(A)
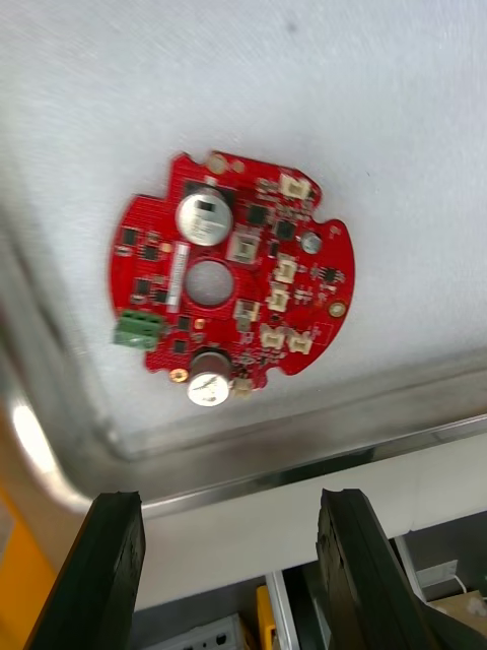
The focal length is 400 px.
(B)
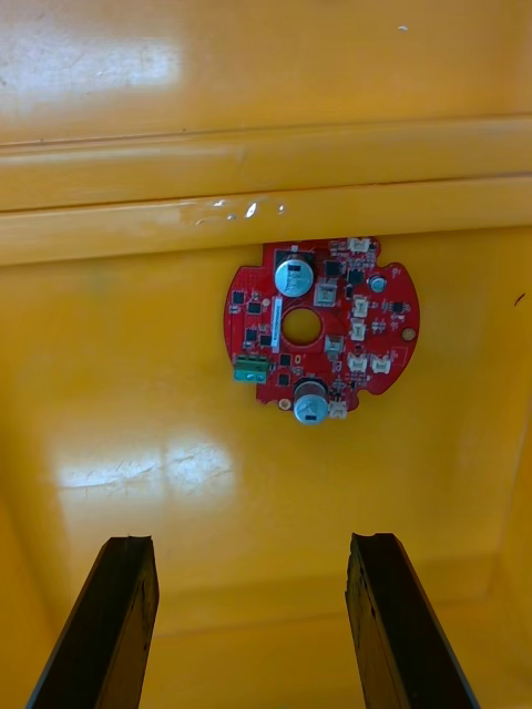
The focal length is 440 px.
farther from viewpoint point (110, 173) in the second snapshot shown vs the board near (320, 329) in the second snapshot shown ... the board near (320, 329) in the second snapshot shown
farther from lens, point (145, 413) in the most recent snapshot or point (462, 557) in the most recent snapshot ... point (462, 557) in the most recent snapshot
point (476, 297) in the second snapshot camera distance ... 21.5 cm
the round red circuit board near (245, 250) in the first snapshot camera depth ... 14.1 cm
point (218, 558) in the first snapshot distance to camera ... 23.5 cm
